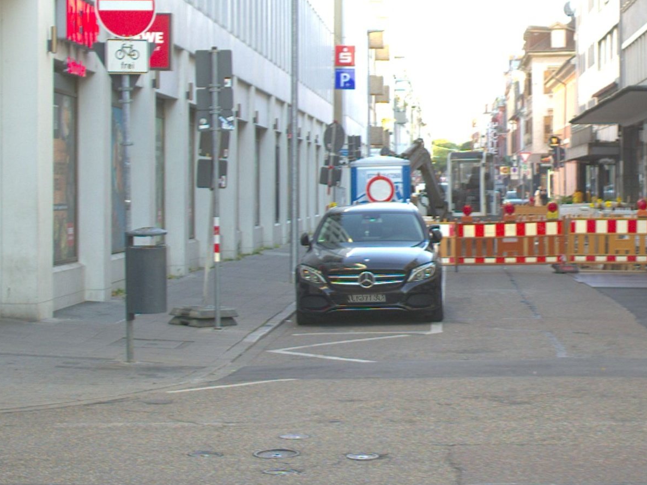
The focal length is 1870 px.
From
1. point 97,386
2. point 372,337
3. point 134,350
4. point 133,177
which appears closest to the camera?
point 97,386

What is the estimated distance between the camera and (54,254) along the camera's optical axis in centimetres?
2080

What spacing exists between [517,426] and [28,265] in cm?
958

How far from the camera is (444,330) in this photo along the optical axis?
69.6ft

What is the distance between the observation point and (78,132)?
23.9m

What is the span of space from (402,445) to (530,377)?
4371mm

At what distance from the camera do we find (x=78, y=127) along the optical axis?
79.9 feet

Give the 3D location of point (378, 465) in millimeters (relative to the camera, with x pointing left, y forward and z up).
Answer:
(-323, 10929, -1291)

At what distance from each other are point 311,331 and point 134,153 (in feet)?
24.1

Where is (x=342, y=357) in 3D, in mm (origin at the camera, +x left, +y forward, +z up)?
(-184, 18181, -1107)

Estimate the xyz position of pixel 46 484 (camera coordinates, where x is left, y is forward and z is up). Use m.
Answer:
(1.48, 10.02, -1.28)

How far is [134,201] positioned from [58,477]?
1834 cm

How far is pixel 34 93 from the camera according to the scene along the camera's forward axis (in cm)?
2071

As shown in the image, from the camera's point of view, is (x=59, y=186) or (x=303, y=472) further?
(x=59, y=186)

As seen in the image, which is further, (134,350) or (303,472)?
(134,350)

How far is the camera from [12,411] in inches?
542

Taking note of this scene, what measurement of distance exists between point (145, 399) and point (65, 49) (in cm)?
762

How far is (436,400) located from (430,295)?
8.11 m

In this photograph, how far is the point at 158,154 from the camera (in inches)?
1120

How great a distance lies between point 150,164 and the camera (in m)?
28.5

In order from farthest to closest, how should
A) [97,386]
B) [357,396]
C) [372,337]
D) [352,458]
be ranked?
1. [372,337]
2. [97,386]
3. [357,396]
4. [352,458]

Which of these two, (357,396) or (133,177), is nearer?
(357,396)

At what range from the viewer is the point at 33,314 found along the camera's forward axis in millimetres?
20821
